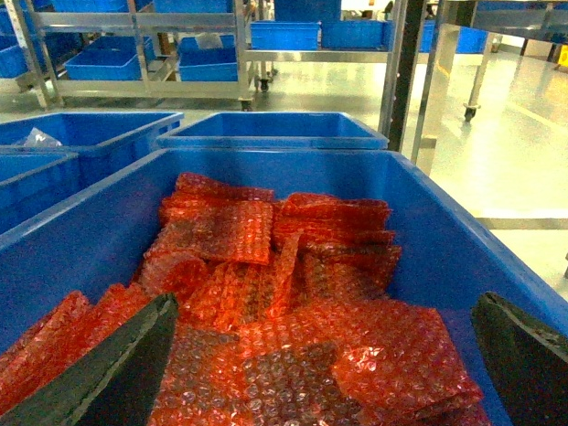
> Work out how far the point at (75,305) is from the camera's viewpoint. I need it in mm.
290mm
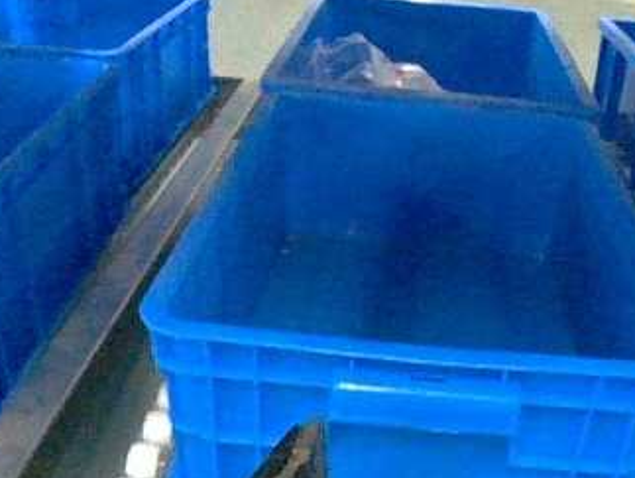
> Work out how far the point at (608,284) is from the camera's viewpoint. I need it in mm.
593mm
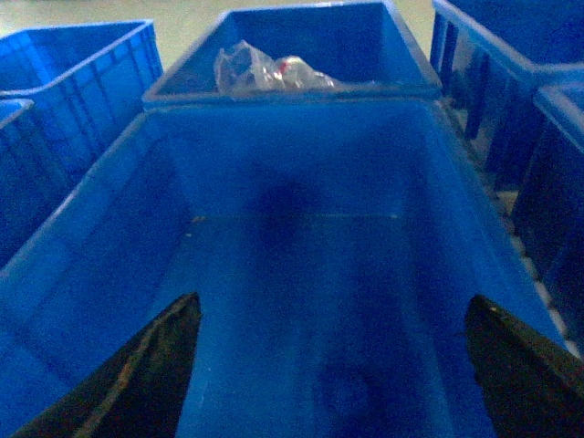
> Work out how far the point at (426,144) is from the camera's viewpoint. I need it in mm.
366mm
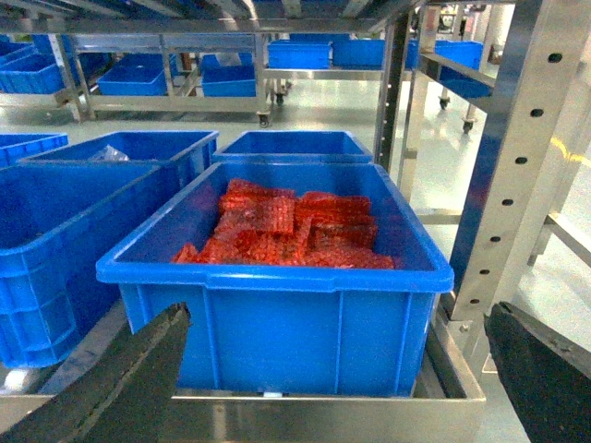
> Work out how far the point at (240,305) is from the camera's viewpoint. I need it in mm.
368mm
